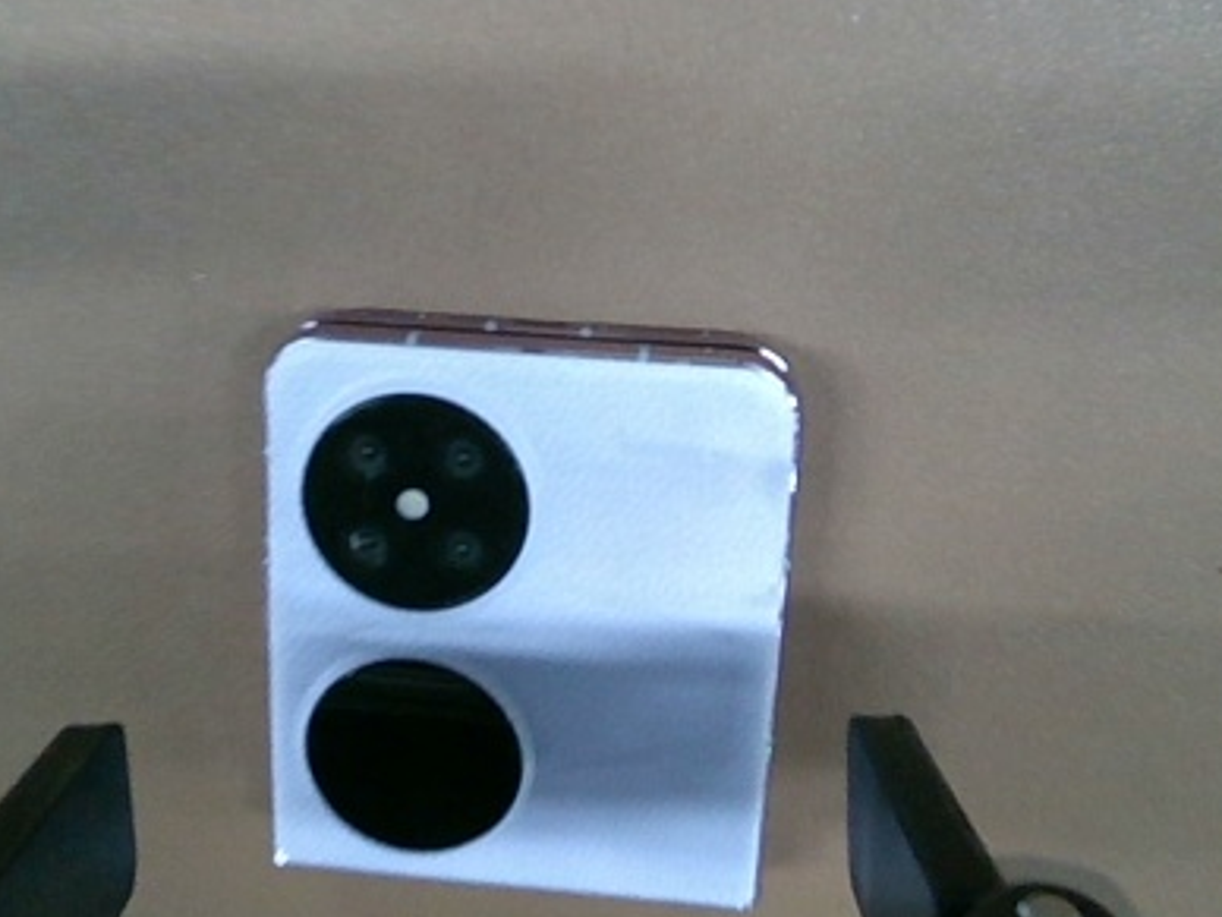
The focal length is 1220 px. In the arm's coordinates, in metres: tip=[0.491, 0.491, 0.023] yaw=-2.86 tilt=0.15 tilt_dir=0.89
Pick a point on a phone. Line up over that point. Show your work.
Phone: at (521, 628)
Where the gripper would land: (495, 727)
Gap right in the picture ≈ 0.003 m
Gap up in the picture ≈ 0.015 m
Picture right, in the arm's axes = (cos(yaw), sin(yaw)) = (cos(-2.86), sin(-2.86)) = (-0.961, -0.278)
Picture up, in the arm's axes = (-sin(yaw), cos(yaw)) = (0.278, -0.961)
Move = gap right × picture right + gap up × picture up = 0.003 × (-0.961, -0.278) + 0.015 × (0.278, -0.961) = (0.001, -0.015) m
Target = tip + move = (0.491, 0.491) + (0.001, -0.015) = (0.492, 0.476) m
Length of the move = √(0.001² + (-0.015)²) = 0.015 m
Lined up already (within 0.02 m)? 0.015 < 0.02, so yes
